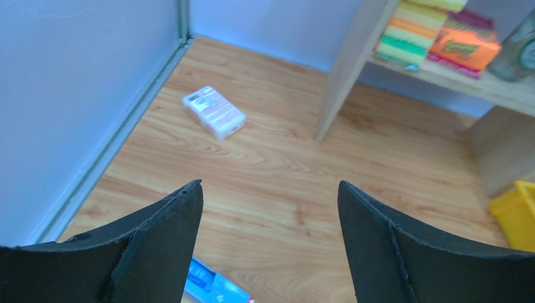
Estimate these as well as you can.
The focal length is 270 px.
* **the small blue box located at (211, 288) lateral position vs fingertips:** 7.4 cm to the left.
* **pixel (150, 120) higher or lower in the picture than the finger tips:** Higher.
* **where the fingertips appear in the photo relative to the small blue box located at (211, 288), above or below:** Above.
